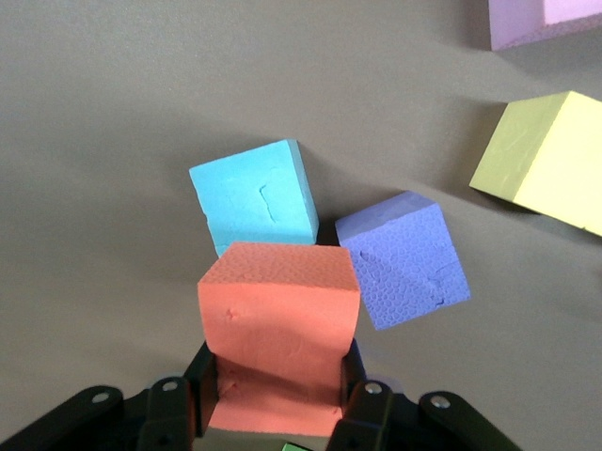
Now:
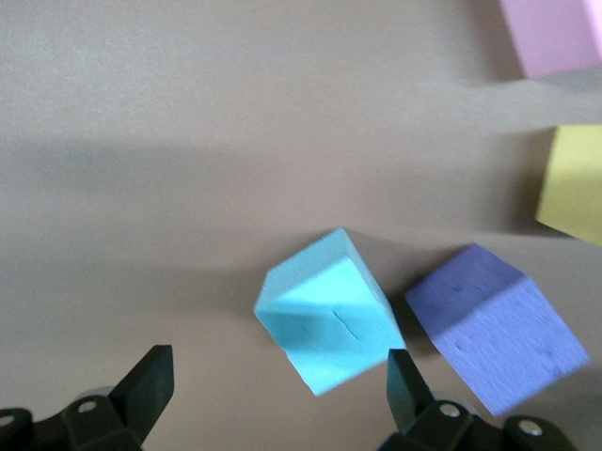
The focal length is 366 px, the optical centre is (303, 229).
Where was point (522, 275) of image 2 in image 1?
[433, 203]
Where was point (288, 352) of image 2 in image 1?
[209, 219]
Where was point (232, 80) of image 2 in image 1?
out of view
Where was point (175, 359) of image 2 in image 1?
[113, 226]
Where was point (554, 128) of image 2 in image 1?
[504, 103]
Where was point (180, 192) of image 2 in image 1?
[161, 66]
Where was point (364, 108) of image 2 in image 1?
[345, 36]
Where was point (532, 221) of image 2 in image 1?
[467, 187]
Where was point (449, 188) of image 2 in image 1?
[400, 132]
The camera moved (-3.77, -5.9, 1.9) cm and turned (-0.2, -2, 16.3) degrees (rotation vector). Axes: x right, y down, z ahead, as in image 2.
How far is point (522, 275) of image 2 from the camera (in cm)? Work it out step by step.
Match in image 1: (433, 203)
Lens distortion: small
Without the rotation = (433, 203) rotated by (0.2, 2, -16.3) degrees = (435, 164)
Shift in y = 164 − 275 = -111 px
Pixels from centre = 164 − 229 = -65 px
Depth = (focal length × move down − pixels from centre × move ahead) / shift = (366 × (-5.9) − (-65) × 1.9) / (-111) = (-2159.4 − (-123.5)) / (-111) = -2035.9 / (-111) = 18.3 cm
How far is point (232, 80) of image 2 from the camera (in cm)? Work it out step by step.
Match in image 1: out of view, so can't triangulate
Depth by eye ≈ 21.5 cm
